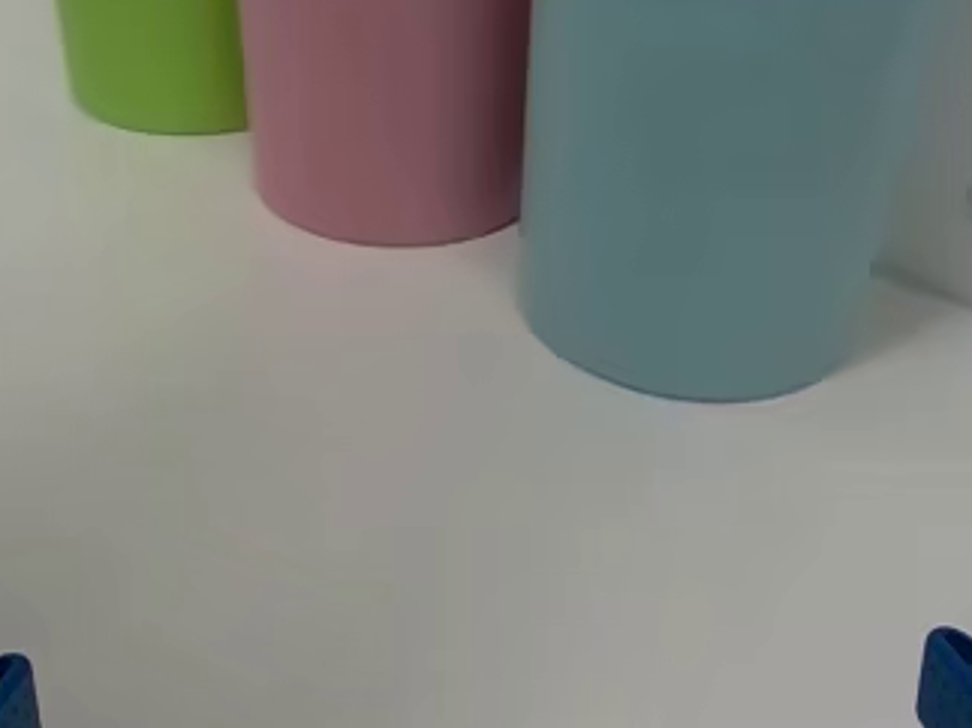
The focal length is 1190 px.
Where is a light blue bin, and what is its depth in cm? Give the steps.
Pixel: (744, 82)
Edge pixels: (531, 63), (925, 79)
Size in the image = sqrt((925 - 531)**2 + (79 - 63)**2) = 394 px
Real size ~ 14.5 cm
Distance from the camera = focal length * real size / size in the image = 1190 * 14.5 / 394 = 43.8 cm
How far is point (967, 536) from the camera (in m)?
0.418
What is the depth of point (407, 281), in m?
0.540
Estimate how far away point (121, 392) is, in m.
0.462
